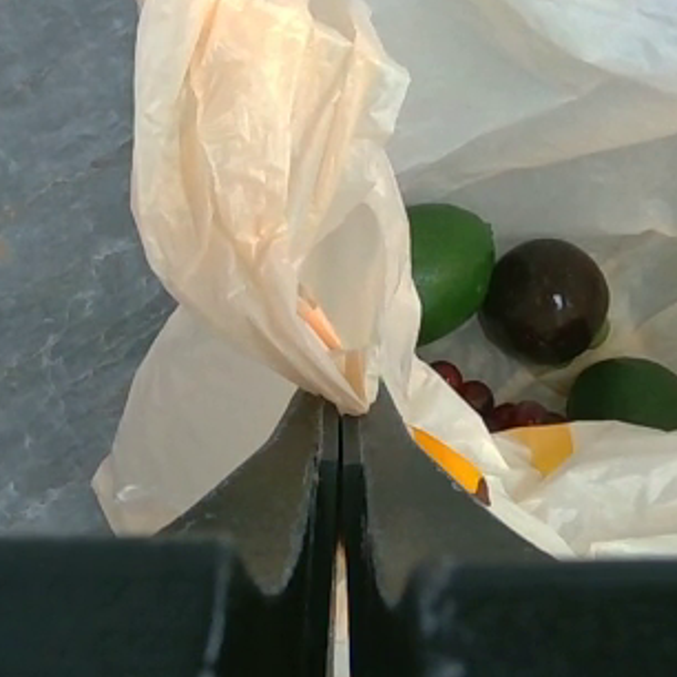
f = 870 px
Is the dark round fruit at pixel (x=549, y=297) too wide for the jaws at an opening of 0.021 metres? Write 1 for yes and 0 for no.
1
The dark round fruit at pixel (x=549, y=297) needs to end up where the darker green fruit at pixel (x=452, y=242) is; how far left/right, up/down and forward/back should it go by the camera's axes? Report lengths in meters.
Left: 0.038 metres; up: 0.022 metres; forward: 0.000 metres.
